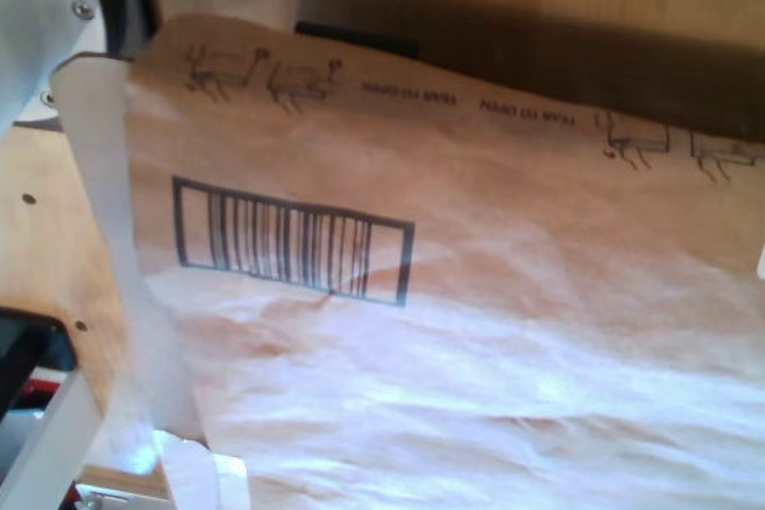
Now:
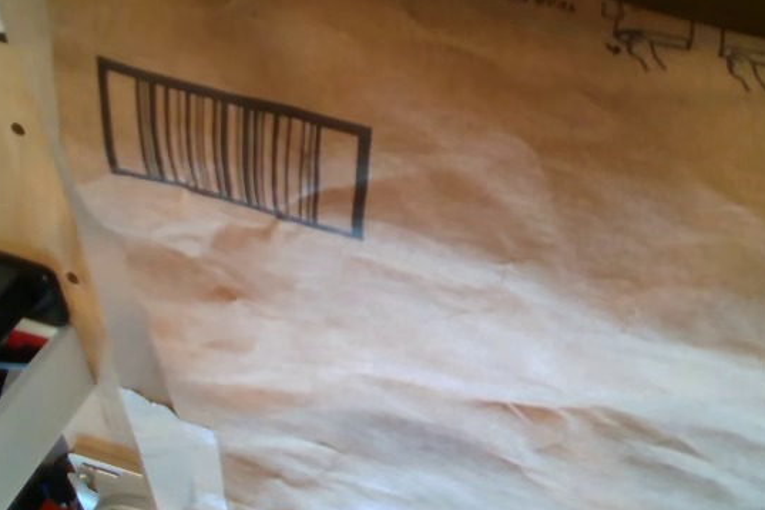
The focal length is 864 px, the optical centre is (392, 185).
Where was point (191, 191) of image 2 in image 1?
[252, 277]
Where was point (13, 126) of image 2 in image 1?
[24, 196]
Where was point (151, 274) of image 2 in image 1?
[200, 337]
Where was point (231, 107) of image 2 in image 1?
[293, 212]
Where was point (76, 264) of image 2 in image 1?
[86, 314]
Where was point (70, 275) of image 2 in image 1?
[78, 324]
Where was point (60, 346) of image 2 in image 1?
[72, 389]
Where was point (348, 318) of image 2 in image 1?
[382, 363]
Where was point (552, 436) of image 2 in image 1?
[554, 441]
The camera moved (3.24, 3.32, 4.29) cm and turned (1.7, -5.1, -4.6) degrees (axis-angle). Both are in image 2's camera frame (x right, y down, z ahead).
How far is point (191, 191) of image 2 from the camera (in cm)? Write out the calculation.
In image 1: (252, 277)
Lens distortion: small
With the camera's turn undone = (252, 277) rotated by (-1.7, 5.1, 4.6) degrees = (322, 293)
Disparity in x = 322 - 191 = 131 px
Pixels from centre = 322 - 392 = -70 px
Depth = (focal length * move right - pixels from centre * move ahead) / disparity = (864 * 3.24 - (-70) * 4.29) / 131 = (2799.36 - (-300.3)) / 131 = 3099.66 / 131 = 23.7 cm
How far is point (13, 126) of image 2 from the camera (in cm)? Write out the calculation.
In image 1: (24, 196)
Lens distortion: small
With the camera's turn undone = (24, 196) rotated by (-1.7, 5.1, 4.6) degrees = (111, 195)
Disparity in x = 111 - 13 = 98 px
Pixels from centre = 111 - 392 = -281 px
Depth = (focal length * move right - pixels from centre * move ahead) / disparity = (864 * 3.24 - (-281) * 4.29) / 98 = (2799.36 - (-1205.49)) / 98 = 4004.85 / 98 = 40.9 cm
